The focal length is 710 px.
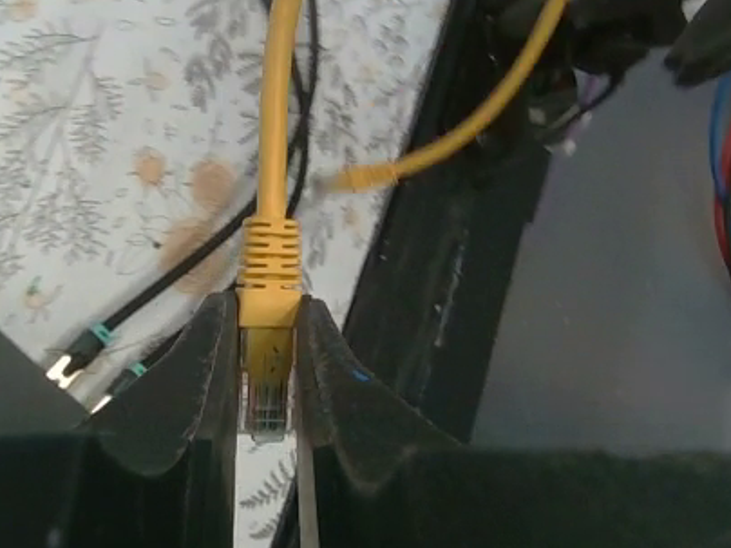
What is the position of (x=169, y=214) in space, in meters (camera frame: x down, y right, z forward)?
(-0.032, -0.105, 0.370)

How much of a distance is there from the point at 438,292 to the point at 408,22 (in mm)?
187

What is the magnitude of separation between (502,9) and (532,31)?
3.7 cm

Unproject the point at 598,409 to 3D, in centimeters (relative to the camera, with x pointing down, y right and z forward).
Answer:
(10.9, 18.6, 60.9)

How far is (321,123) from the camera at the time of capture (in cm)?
43.7

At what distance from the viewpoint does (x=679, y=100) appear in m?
0.712

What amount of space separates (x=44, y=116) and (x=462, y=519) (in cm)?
34.8

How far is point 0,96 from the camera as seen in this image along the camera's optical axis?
31.5cm

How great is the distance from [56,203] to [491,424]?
33.8 cm

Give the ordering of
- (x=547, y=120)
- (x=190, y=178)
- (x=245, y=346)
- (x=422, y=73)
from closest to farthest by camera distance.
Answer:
(x=245, y=346), (x=190, y=178), (x=422, y=73), (x=547, y=120)

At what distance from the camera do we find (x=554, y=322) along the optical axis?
0.577 m

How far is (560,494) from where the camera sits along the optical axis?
0.112 ft

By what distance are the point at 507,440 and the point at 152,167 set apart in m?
0.326

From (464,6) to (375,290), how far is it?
222mm

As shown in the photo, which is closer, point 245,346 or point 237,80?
point 245,346

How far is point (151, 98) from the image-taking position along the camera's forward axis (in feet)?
1.195

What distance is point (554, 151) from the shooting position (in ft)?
1.923

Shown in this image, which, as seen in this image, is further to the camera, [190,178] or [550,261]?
[550,261]

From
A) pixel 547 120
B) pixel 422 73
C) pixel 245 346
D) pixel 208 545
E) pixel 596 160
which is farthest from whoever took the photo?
pixel 596 160

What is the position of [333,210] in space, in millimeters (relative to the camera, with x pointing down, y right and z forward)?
(-40, -20, 442)

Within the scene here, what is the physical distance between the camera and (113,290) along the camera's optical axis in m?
0.350

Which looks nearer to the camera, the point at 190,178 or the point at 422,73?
the point at 190,178

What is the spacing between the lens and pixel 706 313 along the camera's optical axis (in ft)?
2.381
